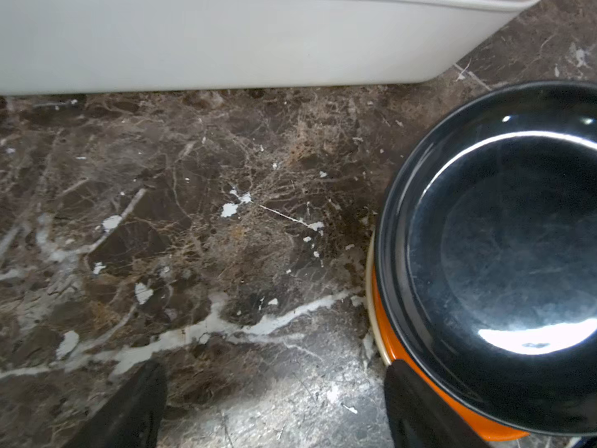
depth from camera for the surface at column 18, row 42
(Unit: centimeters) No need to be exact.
10 cm

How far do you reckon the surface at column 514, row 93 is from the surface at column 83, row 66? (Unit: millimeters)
199 mm

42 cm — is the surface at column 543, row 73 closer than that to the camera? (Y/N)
Y

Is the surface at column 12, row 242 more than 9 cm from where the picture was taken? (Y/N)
Y

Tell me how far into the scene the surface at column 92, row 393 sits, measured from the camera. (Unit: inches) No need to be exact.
5 in

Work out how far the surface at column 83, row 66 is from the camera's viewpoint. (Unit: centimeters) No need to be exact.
12 cm

